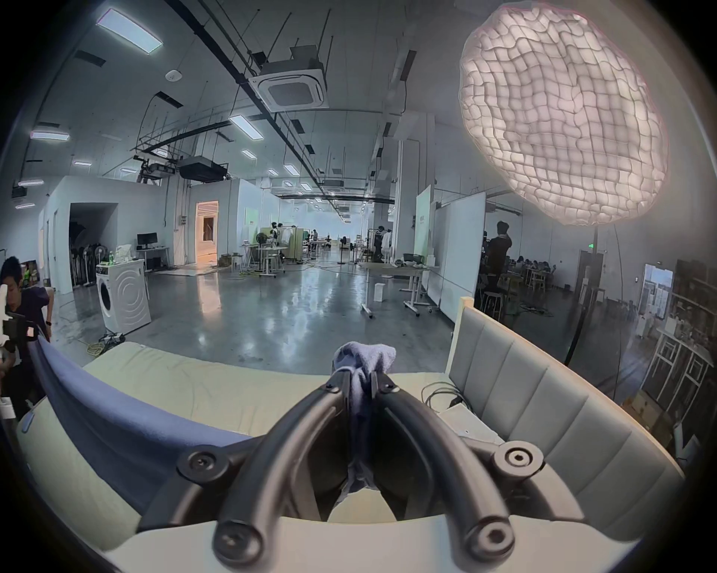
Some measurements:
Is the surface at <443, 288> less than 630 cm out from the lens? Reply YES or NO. YES
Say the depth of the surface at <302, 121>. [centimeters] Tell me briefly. The depth of the surface at <302, 121> is 506 cm.
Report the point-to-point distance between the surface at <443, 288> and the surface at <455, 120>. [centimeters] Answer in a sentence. The distance from the surface at <443, 288> to the surface at <455, 120> is 518 cm.
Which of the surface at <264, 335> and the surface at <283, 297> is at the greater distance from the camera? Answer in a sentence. As for the surface at <264, 335> and the surface at <283, 297>, the farther away is the surface at <283, 297>.
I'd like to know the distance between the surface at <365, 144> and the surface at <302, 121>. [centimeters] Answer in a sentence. The distance separating the surface at <365, 144> and the surface at <302, 121> is roughly 220 cm.
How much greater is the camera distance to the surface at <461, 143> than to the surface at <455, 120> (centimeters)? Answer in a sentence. The additional distance from the camera to the surface at <461, 143>, beyond the surface at <455, 120>, is 73 cm.
